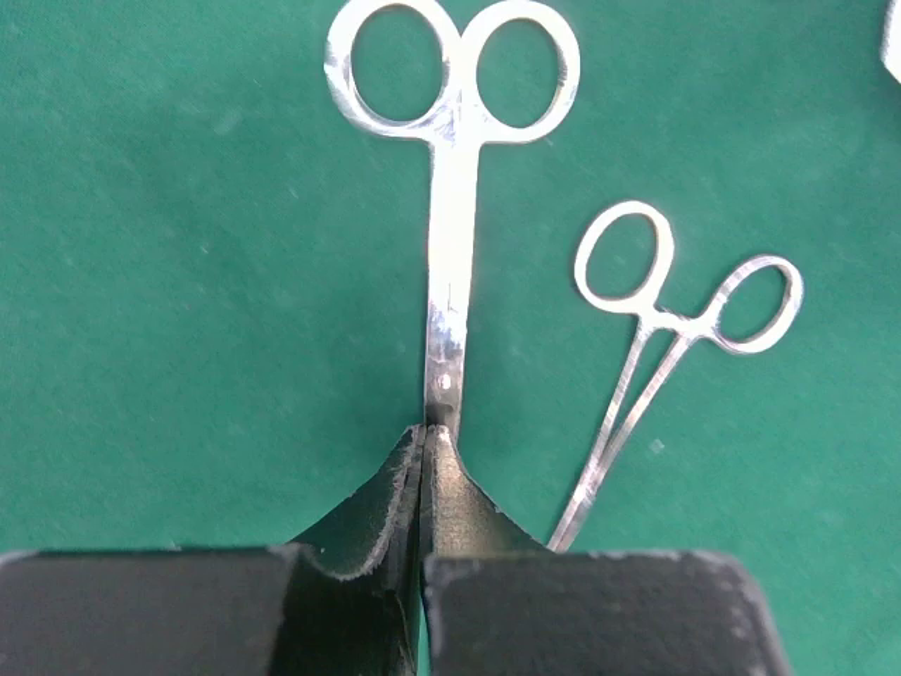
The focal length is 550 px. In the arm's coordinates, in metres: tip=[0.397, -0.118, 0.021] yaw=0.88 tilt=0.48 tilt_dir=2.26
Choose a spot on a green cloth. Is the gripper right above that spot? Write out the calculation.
Green cloth: at (214, 242)
Where the gripper would land: (428, 425)
Error right in the image ≈ -0.049 m
Error up in the image ≈ 0.052 m
Image right, in the arm's axes = (cos(yaw), sin(yaw)) = (cos(0.88), sin(0.88)) = (0.637, 0.771)
Image up, in the arm's axes = (-sin(yaw), cos(yaw)) = (-0.771, 0.637)
Move = error right × image right + error up × image up = -0.049 × (0.637, 0.771) + 0.052 × (-0.771, 0.637) = (-0.071, -0.005) m
New position = tip + move = (0.397, -0.118) + (-0.071, -0.005) = (0.326, -0.123) m
Length of the move = √((-0.071)² + (-0.005)²) = 0.071 m
Lined up (within 0.02 m)? 0.071 ≥ 0.02, so no
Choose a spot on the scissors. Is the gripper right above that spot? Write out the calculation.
Scissors: at (639, 303)
Where the gripper would land: (428, 425)
Error right in the image ≈ 0.056 m
Error up in the image ≈ 0.034 m
Image right, in the arm's axes = (cos(yaw), sin(yaw)) = (cos(0.88), sin(0.88)) = (0.637, 0.771)
Image up, in the arm's axes = (-sin(yaw), cos(yaw)) = (-0.771, 0.637)
Move = error right × image right + error up × image up = 0.056 × (0.637, 0.771) + 0.034 × (-0.771, 0.637) = (0.009, 0.065) m
New position = tip + move = (0.397, -0.118) + (0.009, 0.065) = (0.406, -0.053) m
Length of the move = √(0.009² + 0.065²) = 0.066 m
Lined up (within 0.02 m)? 0.066 ≥ 0.02, so no
